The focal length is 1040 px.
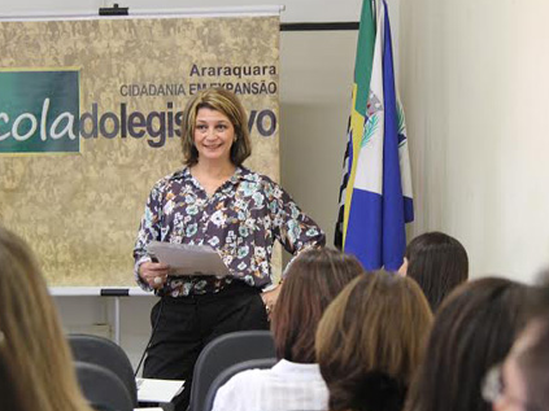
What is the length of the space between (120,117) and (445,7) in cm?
179

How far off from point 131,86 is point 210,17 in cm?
55

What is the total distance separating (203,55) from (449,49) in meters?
1.37

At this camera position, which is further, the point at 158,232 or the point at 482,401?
the point at 158,232

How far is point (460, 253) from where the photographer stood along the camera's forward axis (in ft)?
9.59

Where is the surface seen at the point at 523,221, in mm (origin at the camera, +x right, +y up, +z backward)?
(839, -53, -3508)

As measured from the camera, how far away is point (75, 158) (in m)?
5.48

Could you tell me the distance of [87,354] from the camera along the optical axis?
9.88 ft

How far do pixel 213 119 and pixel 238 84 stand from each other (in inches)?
56.9

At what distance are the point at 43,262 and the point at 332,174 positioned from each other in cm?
170

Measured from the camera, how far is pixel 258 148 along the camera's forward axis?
5.39 m

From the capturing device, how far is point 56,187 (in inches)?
216

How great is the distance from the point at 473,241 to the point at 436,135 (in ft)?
2.86

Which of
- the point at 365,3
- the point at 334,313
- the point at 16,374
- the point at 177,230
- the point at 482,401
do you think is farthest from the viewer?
the point at 365,3

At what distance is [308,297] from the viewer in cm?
231

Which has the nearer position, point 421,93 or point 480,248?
point 480,248

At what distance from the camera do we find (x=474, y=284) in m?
1.50

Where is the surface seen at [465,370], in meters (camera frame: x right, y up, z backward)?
(0.25, -0.22, -1.38)

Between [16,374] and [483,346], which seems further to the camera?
[483,346]

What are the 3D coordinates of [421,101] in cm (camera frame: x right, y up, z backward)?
(76, 54, -538)

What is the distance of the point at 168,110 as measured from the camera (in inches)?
214

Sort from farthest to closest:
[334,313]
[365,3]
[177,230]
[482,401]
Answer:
[365,3] → [177,230] → [334,313] → [482,401]

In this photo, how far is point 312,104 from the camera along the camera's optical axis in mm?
5959
